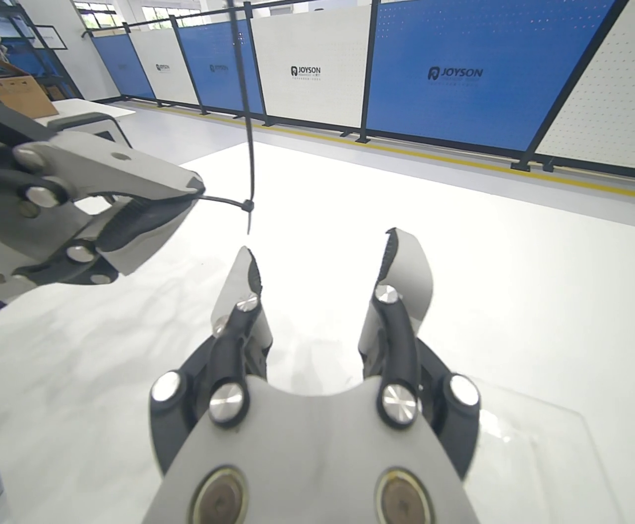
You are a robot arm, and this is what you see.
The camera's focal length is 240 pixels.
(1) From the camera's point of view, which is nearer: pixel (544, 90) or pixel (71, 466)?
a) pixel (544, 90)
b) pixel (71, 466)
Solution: b
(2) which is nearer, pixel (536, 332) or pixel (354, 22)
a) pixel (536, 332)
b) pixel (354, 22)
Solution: a
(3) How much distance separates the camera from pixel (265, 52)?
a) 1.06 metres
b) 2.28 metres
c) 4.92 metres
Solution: b
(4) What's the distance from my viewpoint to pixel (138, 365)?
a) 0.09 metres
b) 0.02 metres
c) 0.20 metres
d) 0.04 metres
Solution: c
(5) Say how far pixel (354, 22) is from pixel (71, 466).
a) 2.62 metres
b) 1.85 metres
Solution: a
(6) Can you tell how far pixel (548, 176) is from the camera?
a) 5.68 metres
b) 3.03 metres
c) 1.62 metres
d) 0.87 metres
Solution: c
